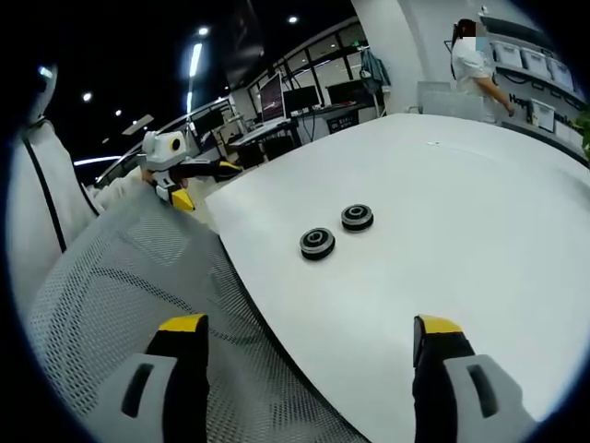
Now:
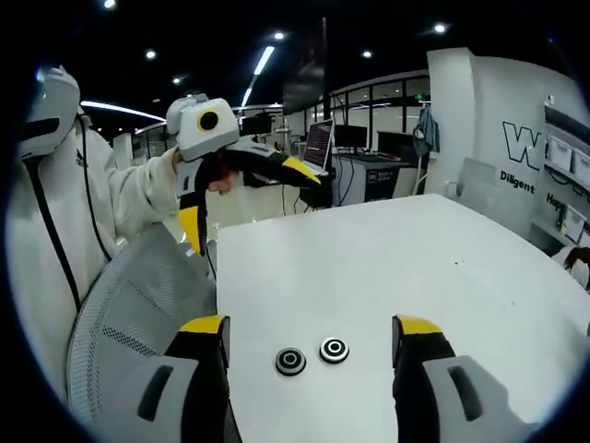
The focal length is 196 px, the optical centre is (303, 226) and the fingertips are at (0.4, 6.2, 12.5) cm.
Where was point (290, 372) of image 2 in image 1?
[318, 251]
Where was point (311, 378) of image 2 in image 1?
[344, 251]
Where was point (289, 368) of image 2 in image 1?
[317, 246]
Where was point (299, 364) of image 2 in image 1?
[326, 239]
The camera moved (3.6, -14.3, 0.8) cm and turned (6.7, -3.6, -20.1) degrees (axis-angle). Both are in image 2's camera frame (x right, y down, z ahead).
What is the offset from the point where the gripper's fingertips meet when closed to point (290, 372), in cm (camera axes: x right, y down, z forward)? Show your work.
In image 1: (318, 251)
Lens distortion: too large to triangulate
Depth by eye ~ 21.5 cm
Right of the camera ~ -1.8 cm
Down from the camera ~ 20.0 cm
From the fingertips = (right, down, depth) - fingertips = (-1.8, 20.0, 21.5) - (0.4, 6.2, 12.5) = (-2.2, 13.8, 9.0) cm
Between the fingers? no
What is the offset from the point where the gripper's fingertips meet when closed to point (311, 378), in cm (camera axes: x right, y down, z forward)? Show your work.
In image 1: (344, 251)
Lens distortion: too large to triangulate
Depth by eye ~ 21.9 cm
Right of the camera ~ 1.0 cm
Down from the camera ~ 21.8 cm
From the fingertips = (right, down, depth) - fingertips = (1.0, 21.8, 21.9) - (0.4, 6.2, 12.5) = (0.6, 15.6, 9.4) cm
Between the fingers? no
